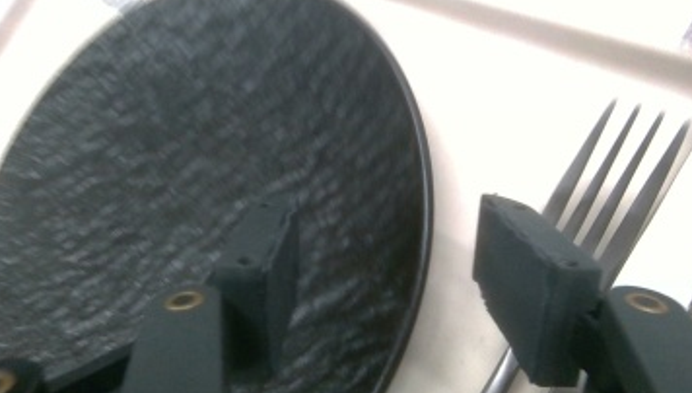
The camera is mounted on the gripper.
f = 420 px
(1) Depth to the steel fork at 632,220, please. Reply in plain English.
Solution: 116 millimeters.
(2) What depth would a depth sensor at the camera report for the round black textured plate at 181,158? Reply in plain English.
Solution: The round black textured plate at 181,158 sits about 171 millimeters away.
(3) distance camera the spot at pixel 543,232
Reply in plain English.
Solution: 78 millimeters.
(4) I'm trying to figure out if the spot at pixel 685,224 or the spot at pixel 103,294 is closer to the camera. Which? Reply in plain English.
Solution: The spot at pixel 685,224 is nearer the lens.
(5) The spot at pixel 69,329 is how far from the camera? Reply in plain English.
Solution: 168 millimeters.
(6) Find the depth of the spot at pixel 494,111. Reply in plain English.
Solution: I'd say 141 millimeters.
(7) distance the round black textured plate at 181,158 and the steel fork at 632,220
Reply in plain English.
Solution: approx 157 millimeters
